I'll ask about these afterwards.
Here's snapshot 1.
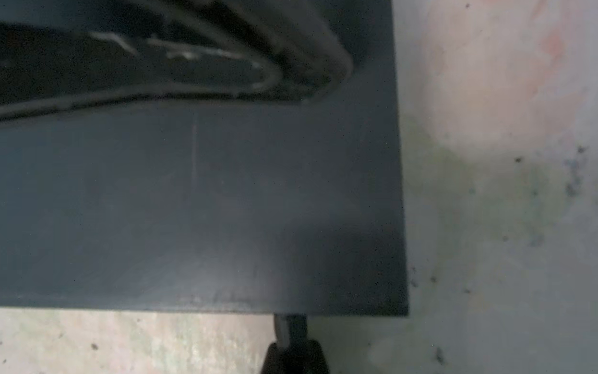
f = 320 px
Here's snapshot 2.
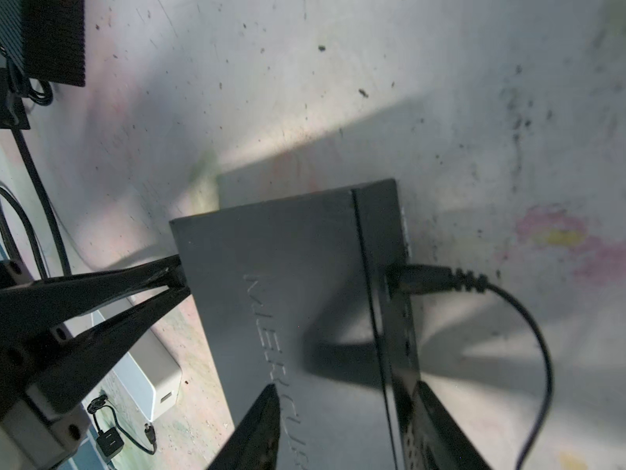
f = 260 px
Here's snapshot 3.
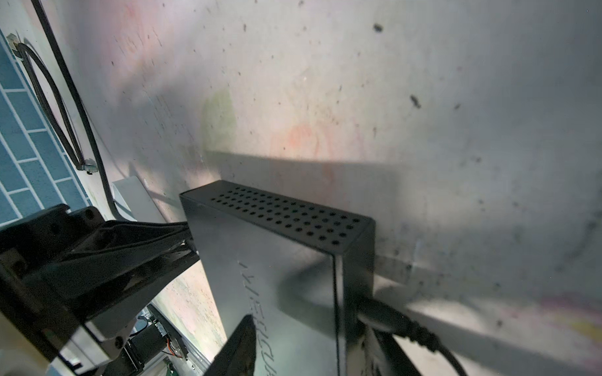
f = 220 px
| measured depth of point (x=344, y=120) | 7.6 cm. |
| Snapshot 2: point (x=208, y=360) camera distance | 20.7 cm. |
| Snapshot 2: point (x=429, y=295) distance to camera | 9.0 cm. |
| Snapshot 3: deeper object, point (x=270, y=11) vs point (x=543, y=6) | Point (x=270, y=11). |
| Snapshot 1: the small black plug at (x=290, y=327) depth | 9.0 cm. |
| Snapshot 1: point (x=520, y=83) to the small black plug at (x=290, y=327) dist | 8.7 cm. |
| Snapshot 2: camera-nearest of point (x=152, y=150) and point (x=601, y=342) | Point (x=601, y=342). |
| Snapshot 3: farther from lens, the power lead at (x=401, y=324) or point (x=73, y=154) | Point (x=73, y=154). |
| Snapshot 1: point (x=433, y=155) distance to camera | 9.2 cm. |
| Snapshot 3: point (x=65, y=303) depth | 11.0 cm. |
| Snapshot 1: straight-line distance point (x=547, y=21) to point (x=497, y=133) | 3.0 cm. |
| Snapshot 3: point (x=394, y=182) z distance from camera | 7.3 cm. |
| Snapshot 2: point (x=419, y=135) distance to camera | 8.0 cm. |
